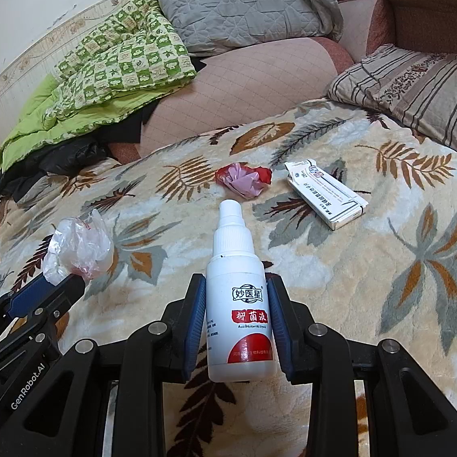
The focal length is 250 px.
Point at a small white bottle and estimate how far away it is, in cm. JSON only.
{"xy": [237, 312], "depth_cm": 9.6}
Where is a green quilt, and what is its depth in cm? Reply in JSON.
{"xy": [133, 58], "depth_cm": 52.3}
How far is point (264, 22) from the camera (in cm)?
59.2
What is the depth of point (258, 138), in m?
0.488
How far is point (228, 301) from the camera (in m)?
0.100
